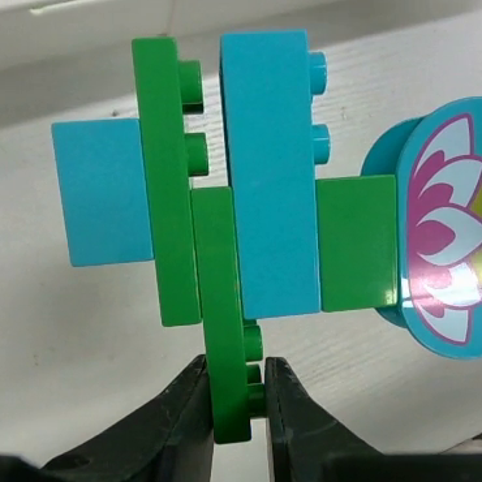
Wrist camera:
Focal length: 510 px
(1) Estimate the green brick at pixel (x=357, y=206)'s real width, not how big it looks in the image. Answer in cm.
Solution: Approximately 1.8 cm
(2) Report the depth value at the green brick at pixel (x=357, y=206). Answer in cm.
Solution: Approximately 11.7 cm
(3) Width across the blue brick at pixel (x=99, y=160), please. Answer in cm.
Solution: Approximately 1.8 cm
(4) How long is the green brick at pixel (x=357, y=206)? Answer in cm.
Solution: Approximately 3.0 cm
